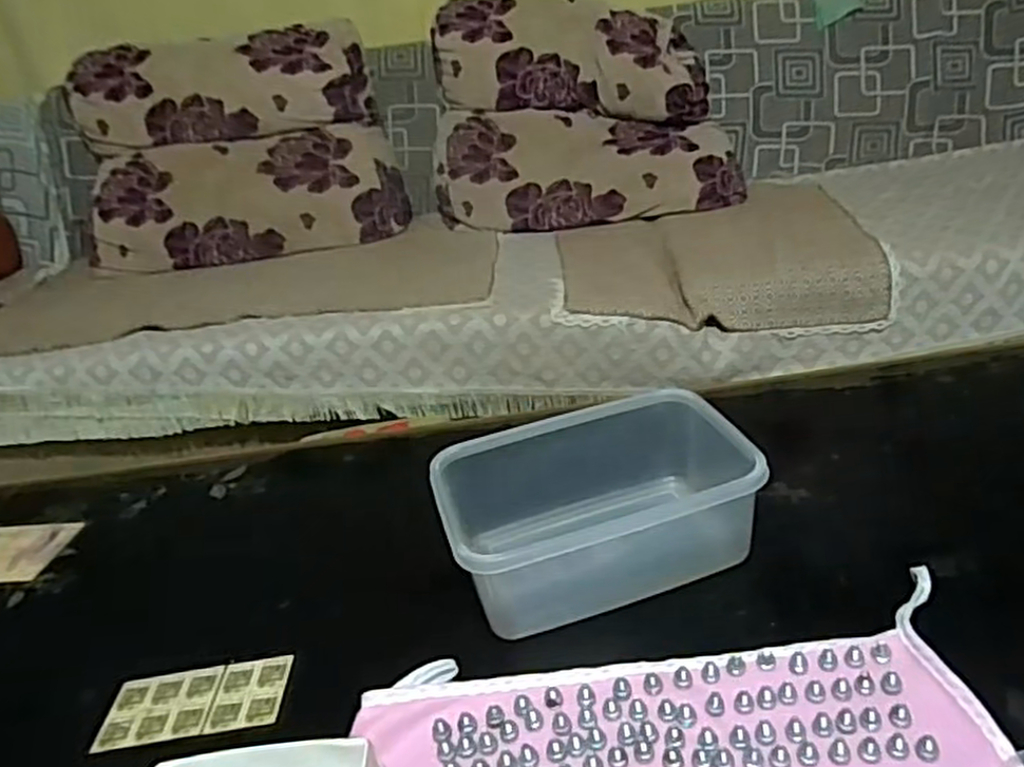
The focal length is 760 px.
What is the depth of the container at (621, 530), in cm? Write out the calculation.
Opposite edges: (451, 554), (765, 456)
True size ≈ 27.2 cm
Size in the image = √((765 - 451)² + (554 - 456)²) = 329 px
Distance = focal length · true size / size in the image = 760 · 27.2 / 329 = 62.8 cm
